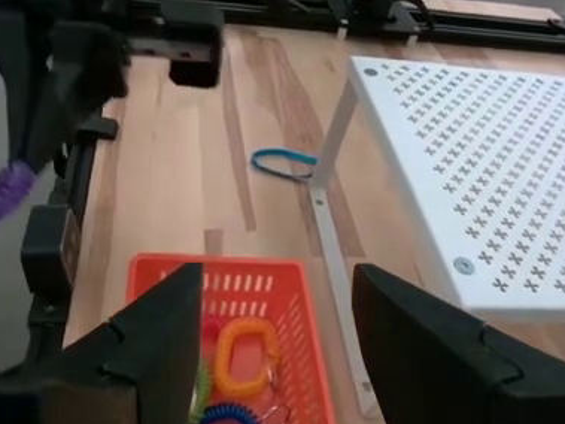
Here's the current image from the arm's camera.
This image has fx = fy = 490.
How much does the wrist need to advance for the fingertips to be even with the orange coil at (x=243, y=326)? Roughly 180mm.
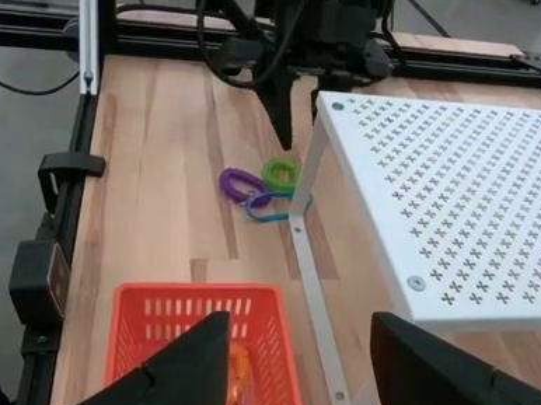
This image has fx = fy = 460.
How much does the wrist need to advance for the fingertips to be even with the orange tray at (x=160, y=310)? Roughly 191mm.
